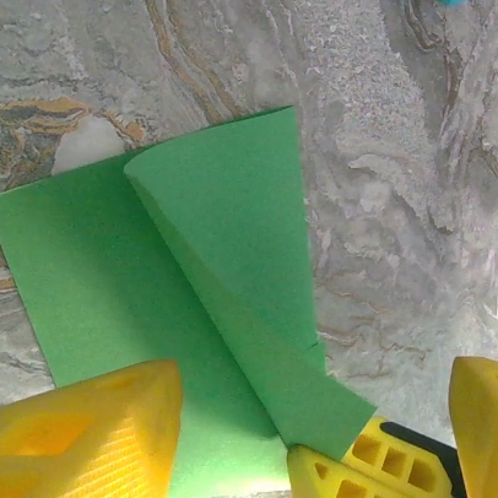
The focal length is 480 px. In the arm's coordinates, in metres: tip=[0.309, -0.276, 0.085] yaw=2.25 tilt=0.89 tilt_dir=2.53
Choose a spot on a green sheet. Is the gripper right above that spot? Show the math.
Green sheet: pixel (160, 252)
Going straight down, the gripper lands at: (127, 291)
Gap right in the picture ≈ 0.011 m
Gap up in the picture ≈ 0.009 m
Picture right, in the arm's axes = (cos(yaw), sin(yaw)) = (cos(2.25), sin(2.25)) = (-0.628, 0.778)
Picture up, in the arm's axes = (-sin(yaw), cos(yaw)) = (-0.778, -0.628)
Move = gap right × picture right + gap up × picture up = 0.011 × (-0.628, 0.778) + 0.009 × (-0.778, -0.628) = (-0.014, 0.003) m
New position = tip + move = (0.309, -0.276) + (-0.014, 0.003) = (0.295, -0.273) m
Distance to move = √((-0.014)² + 0.003²) = 0.014 m
Lined up (within 0.02 m)? 0.014 < 0.02, so yes
